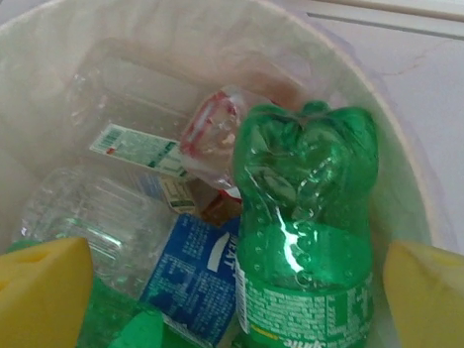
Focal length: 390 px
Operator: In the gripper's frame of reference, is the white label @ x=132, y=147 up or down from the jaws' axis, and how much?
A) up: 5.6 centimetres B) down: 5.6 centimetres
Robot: B)
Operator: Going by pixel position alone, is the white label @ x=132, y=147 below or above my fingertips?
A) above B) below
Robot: A)
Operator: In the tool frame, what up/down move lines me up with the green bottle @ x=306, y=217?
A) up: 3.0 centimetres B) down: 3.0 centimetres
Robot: B)
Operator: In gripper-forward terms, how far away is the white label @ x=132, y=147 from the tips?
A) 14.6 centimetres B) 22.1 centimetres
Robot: A)
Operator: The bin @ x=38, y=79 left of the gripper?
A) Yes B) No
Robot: A)
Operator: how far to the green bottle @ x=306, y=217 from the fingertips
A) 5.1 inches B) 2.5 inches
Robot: B)
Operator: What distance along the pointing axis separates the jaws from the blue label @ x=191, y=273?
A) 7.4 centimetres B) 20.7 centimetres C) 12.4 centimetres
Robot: A)
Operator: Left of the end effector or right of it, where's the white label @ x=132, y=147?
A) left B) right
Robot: A)
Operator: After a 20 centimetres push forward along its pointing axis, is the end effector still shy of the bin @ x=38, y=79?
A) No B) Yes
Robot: A)
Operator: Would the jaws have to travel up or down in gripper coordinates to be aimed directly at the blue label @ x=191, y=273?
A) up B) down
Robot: B)
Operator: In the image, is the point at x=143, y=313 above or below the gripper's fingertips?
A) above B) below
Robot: B)
